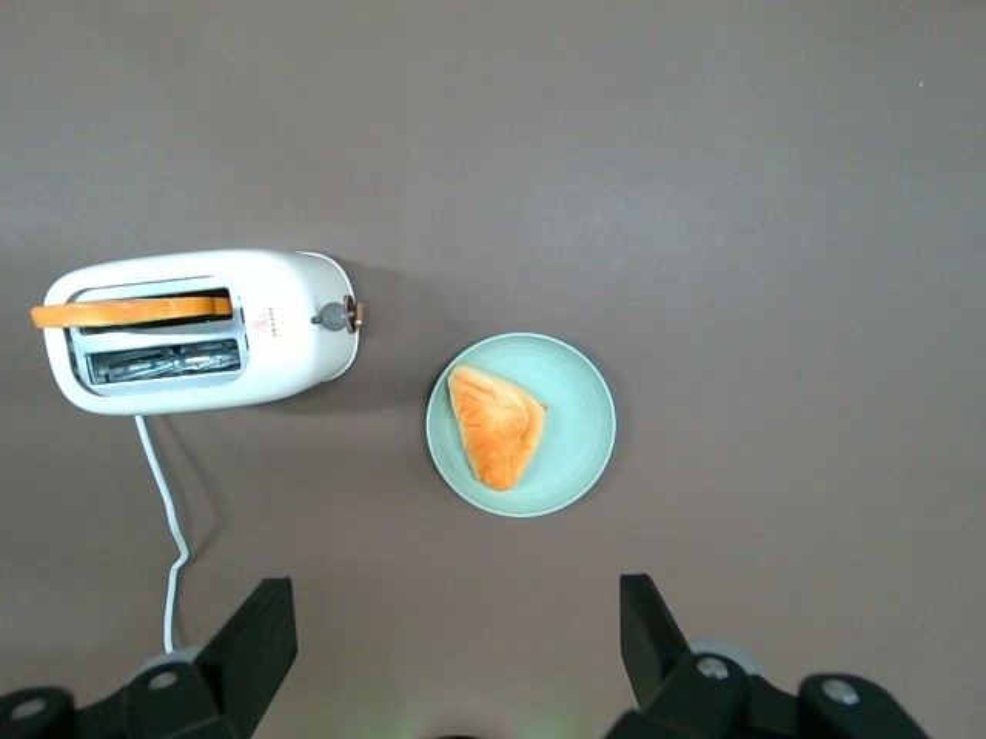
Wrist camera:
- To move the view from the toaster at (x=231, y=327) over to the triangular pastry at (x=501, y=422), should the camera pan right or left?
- Right
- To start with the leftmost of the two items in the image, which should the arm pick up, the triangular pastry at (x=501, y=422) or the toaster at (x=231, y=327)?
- The toaster
